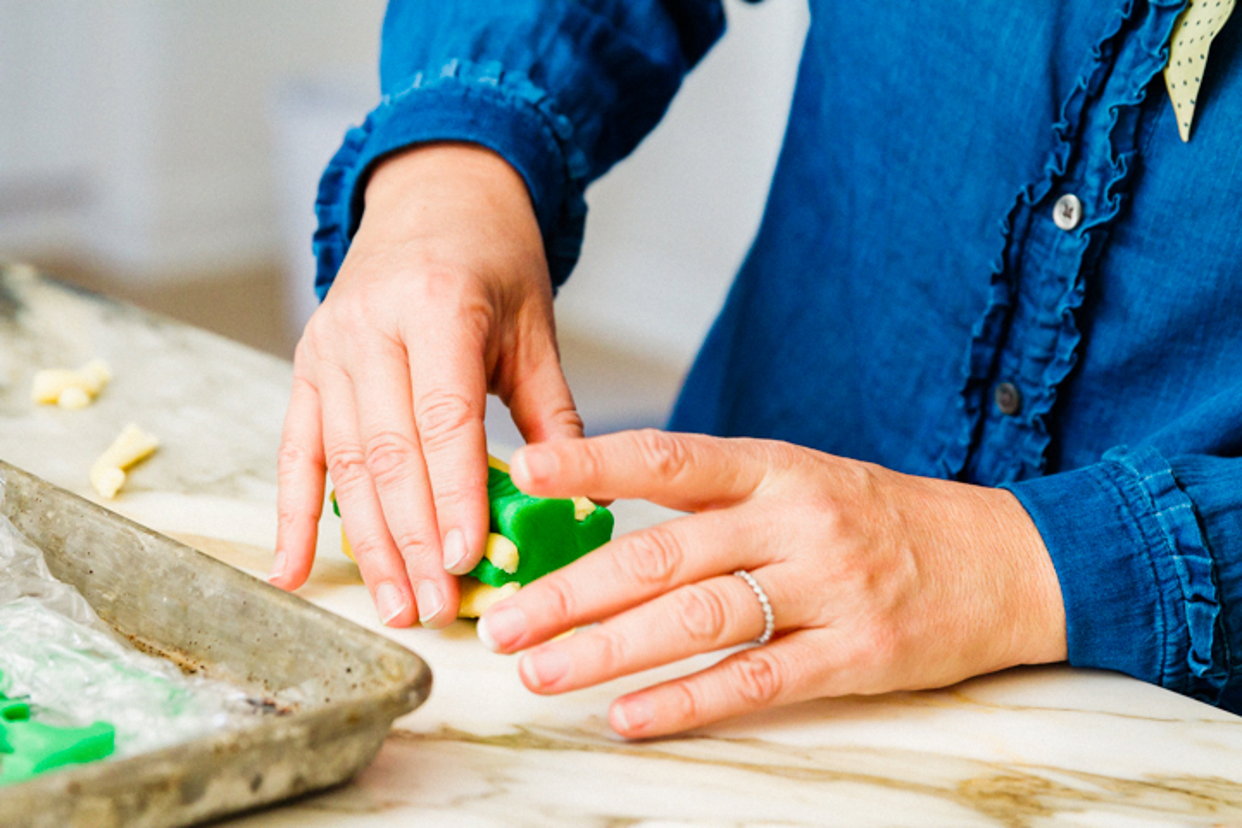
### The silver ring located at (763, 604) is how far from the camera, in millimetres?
about 502 millimetres

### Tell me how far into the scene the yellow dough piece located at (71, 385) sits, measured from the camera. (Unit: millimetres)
about 665 millimetres

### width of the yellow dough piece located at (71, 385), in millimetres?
about 15 millimetres

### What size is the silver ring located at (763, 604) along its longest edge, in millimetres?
about 21 millimetres

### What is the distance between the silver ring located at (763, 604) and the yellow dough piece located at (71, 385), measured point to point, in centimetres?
about 30 centimetres

